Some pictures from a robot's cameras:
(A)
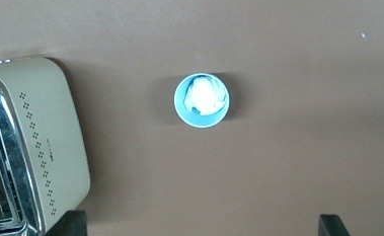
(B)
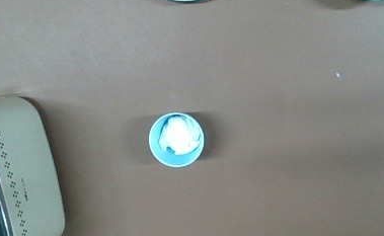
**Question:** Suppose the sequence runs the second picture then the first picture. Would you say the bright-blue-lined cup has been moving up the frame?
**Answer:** yes

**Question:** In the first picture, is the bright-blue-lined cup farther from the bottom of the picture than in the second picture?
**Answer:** yes

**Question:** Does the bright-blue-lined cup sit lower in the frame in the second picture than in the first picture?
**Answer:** yes

